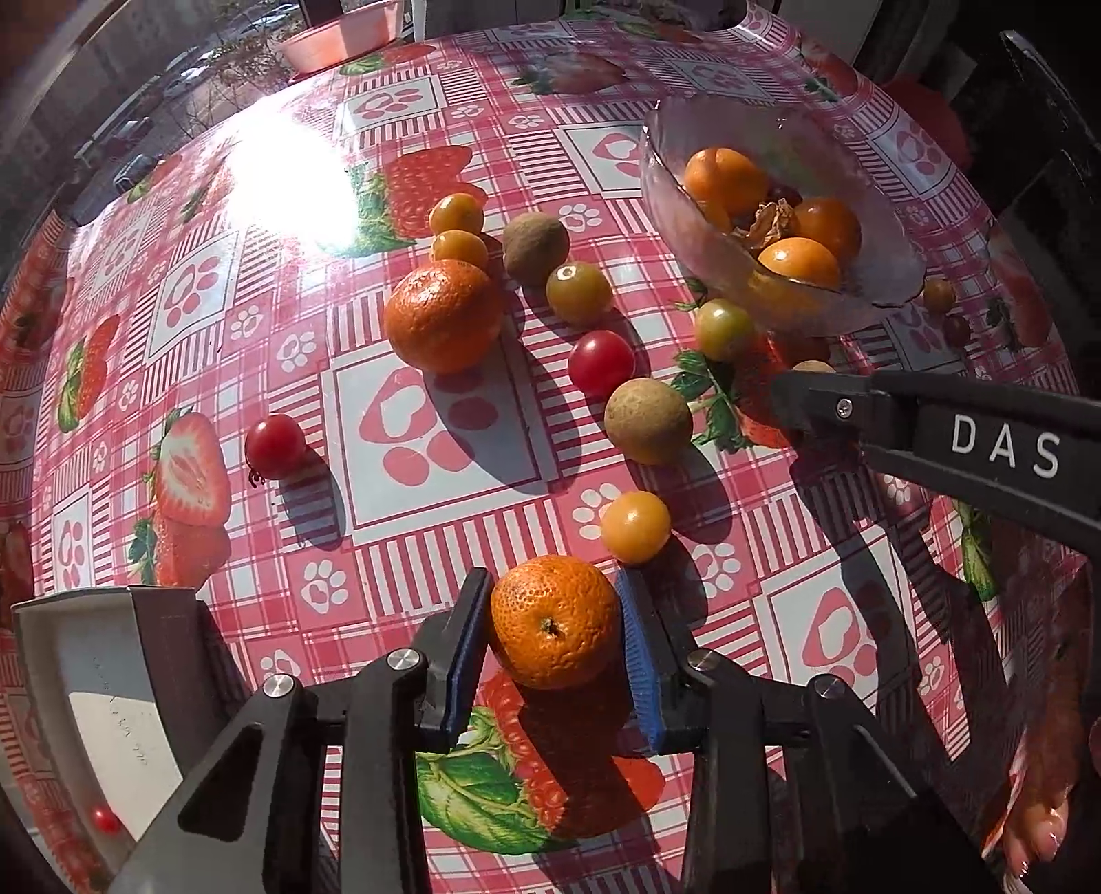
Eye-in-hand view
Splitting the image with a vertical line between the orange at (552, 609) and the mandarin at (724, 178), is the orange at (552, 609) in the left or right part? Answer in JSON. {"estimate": "left"}
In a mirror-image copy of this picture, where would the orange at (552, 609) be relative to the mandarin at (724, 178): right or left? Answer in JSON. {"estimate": "right"}
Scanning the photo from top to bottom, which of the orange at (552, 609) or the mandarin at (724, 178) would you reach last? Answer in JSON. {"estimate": "the orange"}
